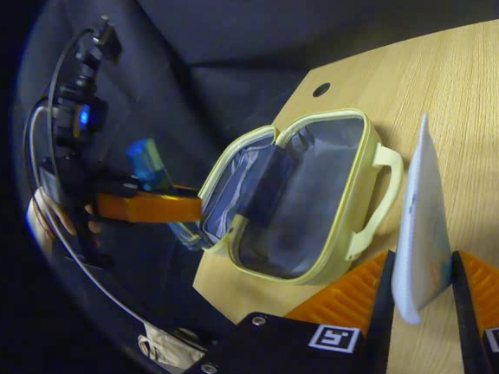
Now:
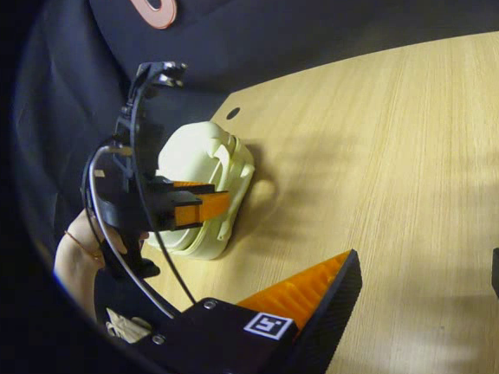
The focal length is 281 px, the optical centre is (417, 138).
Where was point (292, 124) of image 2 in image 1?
[424, 95]
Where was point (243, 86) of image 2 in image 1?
[329, 59]
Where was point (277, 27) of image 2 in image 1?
out of view
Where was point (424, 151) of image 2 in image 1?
out of view
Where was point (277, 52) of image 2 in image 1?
[384, 16]
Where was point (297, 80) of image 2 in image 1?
[408, 49]
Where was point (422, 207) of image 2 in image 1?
out of view
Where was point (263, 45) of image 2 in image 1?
[366, 8]
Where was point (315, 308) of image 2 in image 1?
on the gripper
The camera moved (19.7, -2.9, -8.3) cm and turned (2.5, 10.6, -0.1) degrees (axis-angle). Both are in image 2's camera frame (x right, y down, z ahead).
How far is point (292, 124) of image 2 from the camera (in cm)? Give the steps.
Same point in image 1: (424, 95)
Lens distortion: too large to triangulate
Estimated depth: about 57.4 cm
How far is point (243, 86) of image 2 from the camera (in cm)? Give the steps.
Same point in image 1: (329, 59)
Lens distortion: too large to triangulate
Estimated depth: about 79.4 cm
